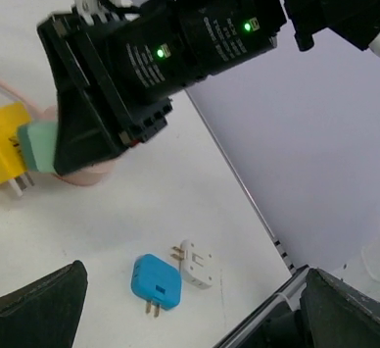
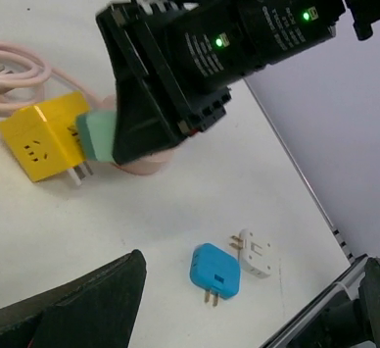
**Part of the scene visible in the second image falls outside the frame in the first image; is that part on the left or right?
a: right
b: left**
b

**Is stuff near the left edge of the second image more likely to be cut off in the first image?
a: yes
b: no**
a

